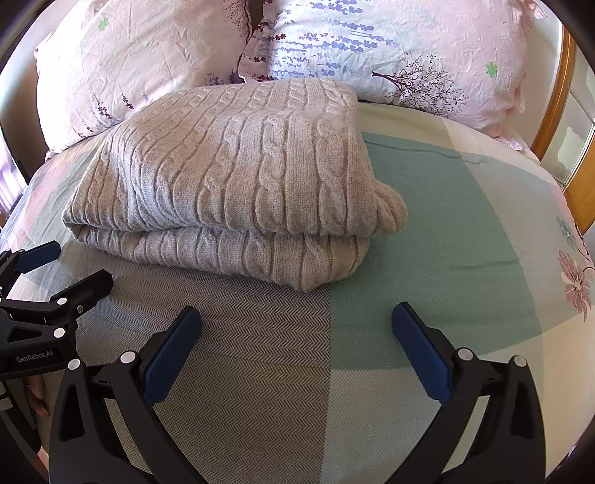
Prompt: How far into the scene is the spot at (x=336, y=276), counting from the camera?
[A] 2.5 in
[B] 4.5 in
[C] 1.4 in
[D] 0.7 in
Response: [B]

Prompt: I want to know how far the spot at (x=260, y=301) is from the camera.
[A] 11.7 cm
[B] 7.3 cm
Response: [A]

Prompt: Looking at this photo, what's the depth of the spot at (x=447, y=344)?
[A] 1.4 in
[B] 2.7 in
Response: [B]

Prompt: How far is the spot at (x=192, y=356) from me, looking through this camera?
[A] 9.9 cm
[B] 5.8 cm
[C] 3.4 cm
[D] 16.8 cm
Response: [A]

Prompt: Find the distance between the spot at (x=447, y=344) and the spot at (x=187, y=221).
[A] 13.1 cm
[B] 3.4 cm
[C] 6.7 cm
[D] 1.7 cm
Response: [A]

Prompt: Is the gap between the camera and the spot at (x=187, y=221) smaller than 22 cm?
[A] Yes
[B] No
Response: [A]

